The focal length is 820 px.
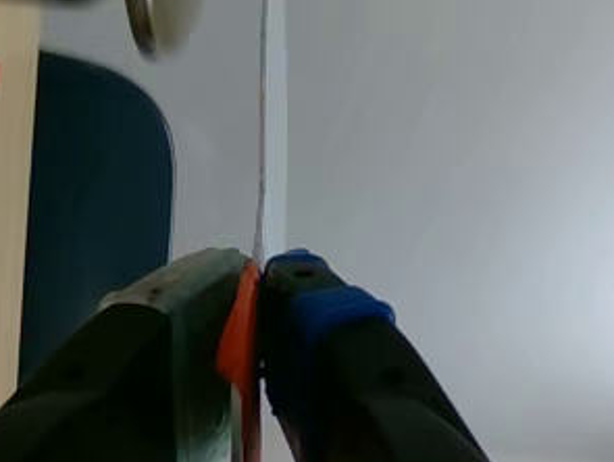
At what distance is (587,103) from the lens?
1303mm

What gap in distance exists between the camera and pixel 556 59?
4.034 feet

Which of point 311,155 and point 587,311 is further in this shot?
point 587,311

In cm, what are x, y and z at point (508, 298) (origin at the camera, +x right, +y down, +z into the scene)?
(45.7, 15.3, 182.9)

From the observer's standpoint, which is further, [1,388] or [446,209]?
[446,209]

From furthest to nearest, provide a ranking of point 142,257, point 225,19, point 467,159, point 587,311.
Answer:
point 587,311 → point 467,159 → point 225,19 → point 142,257

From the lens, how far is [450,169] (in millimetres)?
1476

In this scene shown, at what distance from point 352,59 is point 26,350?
2.783ft

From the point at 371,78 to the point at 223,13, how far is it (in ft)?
0.82

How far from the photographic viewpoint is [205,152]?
154.5cm

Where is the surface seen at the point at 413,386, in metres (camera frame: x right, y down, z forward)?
(0.012, 0.017, 0.089)

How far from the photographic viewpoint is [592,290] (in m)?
1.76

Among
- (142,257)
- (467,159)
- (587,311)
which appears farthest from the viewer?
(587,311)

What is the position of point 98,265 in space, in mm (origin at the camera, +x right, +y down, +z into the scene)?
(-141, 24, 560)

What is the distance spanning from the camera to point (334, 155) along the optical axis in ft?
4.85

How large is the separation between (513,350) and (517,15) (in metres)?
1.08

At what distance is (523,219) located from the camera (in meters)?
1.58

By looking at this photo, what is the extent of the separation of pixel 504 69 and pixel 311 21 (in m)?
0.31

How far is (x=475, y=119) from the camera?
53.64 inches

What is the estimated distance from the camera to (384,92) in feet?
4.36

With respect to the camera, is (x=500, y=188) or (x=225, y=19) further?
(x=500, y=188)

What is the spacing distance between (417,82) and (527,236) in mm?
483

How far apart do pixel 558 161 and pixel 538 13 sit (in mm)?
351
